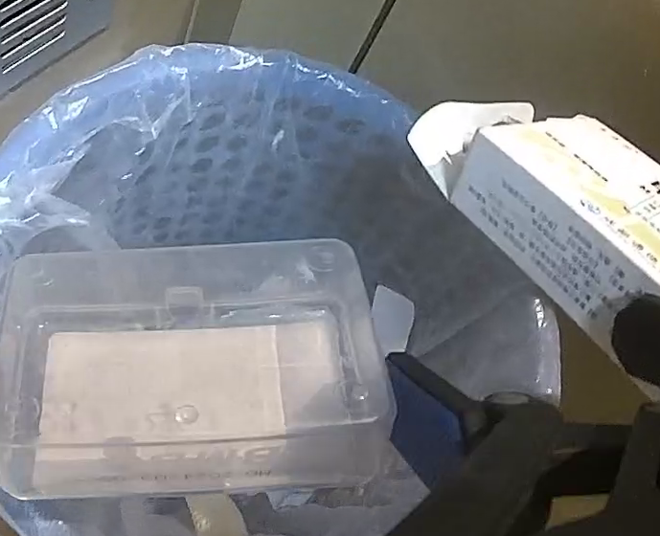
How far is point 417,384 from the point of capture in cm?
12.9

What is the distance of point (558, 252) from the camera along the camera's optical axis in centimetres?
17.1

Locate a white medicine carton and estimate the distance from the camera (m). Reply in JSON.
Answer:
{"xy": [592, 213], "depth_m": 0.165}

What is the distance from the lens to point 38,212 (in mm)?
252

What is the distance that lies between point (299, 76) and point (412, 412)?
21.8cm

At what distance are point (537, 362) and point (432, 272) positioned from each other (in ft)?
0.249

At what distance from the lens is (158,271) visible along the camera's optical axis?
152 mm

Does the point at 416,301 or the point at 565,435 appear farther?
the point at 416,301

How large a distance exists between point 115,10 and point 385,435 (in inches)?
7.84

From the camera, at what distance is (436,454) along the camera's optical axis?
0.118 meters

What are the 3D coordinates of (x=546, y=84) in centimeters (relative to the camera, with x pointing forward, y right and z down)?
(28.7, 9.4, -7.4)

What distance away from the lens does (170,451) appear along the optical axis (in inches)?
4.95

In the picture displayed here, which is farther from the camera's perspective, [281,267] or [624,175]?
[624,175]

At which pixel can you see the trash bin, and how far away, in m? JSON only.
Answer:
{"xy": [56, 195], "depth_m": 0.261}

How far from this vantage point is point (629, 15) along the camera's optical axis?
243mm

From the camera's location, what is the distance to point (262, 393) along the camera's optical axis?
136mm

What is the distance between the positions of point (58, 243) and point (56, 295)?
13.4cm

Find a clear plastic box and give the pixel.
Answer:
(183, 372)

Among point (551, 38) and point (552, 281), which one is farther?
point (551, 38)

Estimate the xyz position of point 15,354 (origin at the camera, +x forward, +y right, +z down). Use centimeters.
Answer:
(13.4, -6.3, 1.9)
